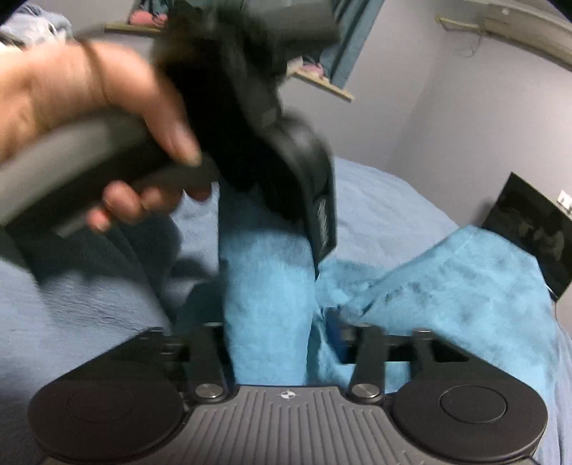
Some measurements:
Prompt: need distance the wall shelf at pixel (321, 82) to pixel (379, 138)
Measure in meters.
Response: 0.84

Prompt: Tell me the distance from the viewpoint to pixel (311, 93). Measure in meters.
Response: 1.75

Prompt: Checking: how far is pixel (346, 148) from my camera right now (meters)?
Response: 2.18

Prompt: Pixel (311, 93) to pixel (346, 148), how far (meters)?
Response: 0.62

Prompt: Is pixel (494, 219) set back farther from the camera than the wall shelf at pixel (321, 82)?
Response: No

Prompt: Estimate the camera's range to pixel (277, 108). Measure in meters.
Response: 0.10

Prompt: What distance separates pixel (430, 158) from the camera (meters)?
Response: 2.07

